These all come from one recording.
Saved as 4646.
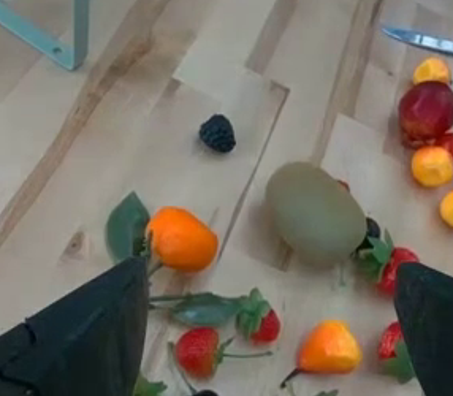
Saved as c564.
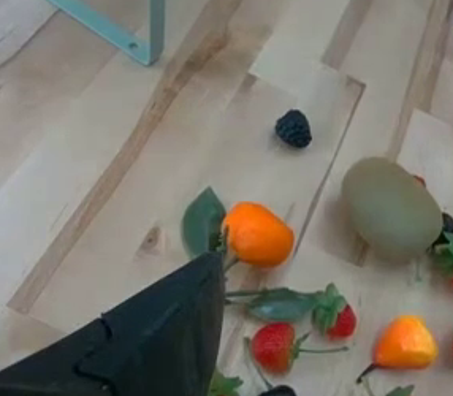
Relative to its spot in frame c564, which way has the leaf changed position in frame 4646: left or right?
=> Left.
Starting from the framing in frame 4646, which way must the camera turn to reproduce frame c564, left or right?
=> Left.
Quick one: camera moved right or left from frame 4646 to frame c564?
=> Left.
